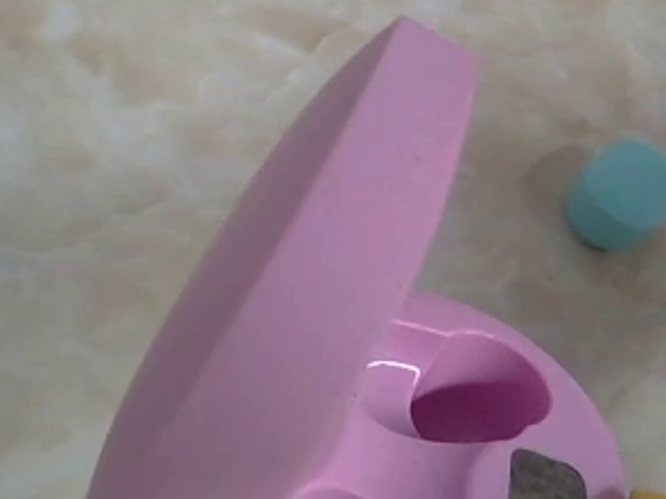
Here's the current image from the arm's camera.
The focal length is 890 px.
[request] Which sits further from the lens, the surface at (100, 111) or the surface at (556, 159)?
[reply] That would be the surface at (556, 159).
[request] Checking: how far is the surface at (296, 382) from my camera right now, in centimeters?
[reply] Around 5.8 cm.
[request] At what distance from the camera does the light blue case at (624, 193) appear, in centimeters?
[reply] Roughly 38.2 cm from the viewpoint.
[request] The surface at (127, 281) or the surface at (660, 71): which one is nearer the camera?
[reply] The surface at (127, 281) is closer.
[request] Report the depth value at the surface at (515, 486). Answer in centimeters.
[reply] About 8.5 cm from the camera.
